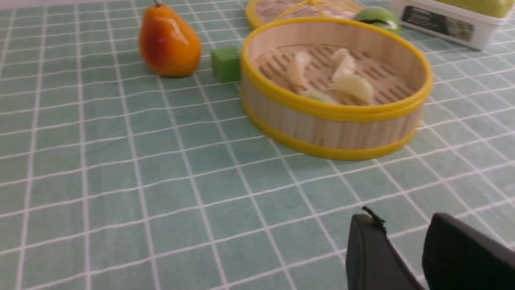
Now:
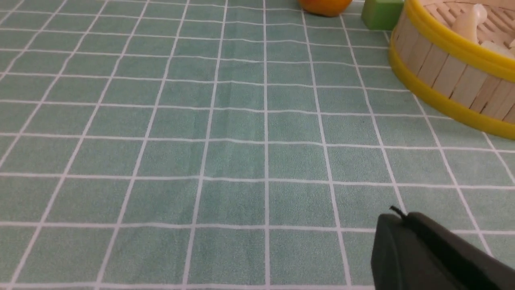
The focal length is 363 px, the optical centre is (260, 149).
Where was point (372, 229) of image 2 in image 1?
[254, 275]
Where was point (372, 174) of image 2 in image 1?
[246, 223]
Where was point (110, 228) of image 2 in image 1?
out of view
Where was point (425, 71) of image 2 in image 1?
[271, 119]
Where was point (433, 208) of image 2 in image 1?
[298, 239]
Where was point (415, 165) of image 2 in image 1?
[279, 204]
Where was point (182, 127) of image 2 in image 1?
[57, 227]
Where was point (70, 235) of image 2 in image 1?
out of view
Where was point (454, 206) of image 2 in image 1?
[314, 232]
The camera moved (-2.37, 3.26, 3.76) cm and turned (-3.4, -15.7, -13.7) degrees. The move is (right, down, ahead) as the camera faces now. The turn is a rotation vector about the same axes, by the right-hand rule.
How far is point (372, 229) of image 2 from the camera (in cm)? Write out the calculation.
In image 1: (254, 275)
Lens distortion: small
With the camera's turn undone = (254, 275) rotated by (3.4, 15.7, 13.7) degrees = (326, 261)
Parallax in x = 326 − 372 = -46 px
Pixels from centre = 326 − 260 = 66 px
Depth = (focal length × move right − pixels from centre × move ahead) / parallax = (363 × (-2.37) − 66 × 3.76) / (-46) = (-860.31 − 248.16) / (-46) = -1108.47 / (-46) = 24.1 cm
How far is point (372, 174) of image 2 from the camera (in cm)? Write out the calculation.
In image 1: (246, 223)
Lens distortion: small
With the camera's turn undone = (246, 223) rotated by (3.4, 15.7, 13.7) degrees = (331, 209)
Parallax in x = 331 − 372 = -41 px
Pixels from centre = 331 − 260 = 71 px
Depth = (focal length × move right − pixels from centre × move ahead) / parallax = (363 × (-2.37) − 71 × 3.76) / (-41) = (-860.31 − 266.96) / (-41) = -1127.27 / (-41) = 27.5 cm
